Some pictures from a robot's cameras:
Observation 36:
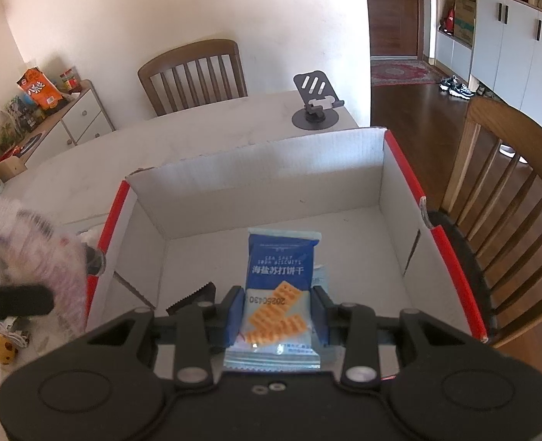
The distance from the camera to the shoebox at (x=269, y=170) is twenty-nine centimetres.
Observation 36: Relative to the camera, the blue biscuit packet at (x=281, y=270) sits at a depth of sixteen centimetres.
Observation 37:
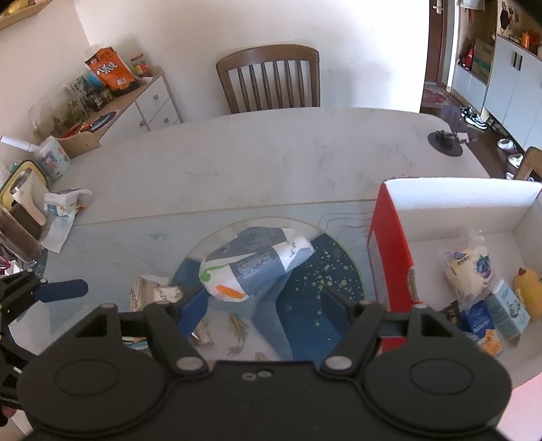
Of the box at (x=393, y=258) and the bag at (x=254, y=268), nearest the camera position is the box.
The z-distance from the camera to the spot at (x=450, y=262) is twenty-three centimetres.
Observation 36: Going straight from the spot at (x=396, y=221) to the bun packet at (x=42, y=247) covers twenty-nine centimetres.
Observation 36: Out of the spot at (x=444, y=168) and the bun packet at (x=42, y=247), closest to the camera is the bun packet at (x=42, y=247).
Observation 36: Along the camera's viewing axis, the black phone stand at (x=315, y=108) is forty-two centimetres out.
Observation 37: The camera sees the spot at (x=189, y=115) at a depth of one hundred twenty-two centimetres.
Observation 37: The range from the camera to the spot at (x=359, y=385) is five centimetres.
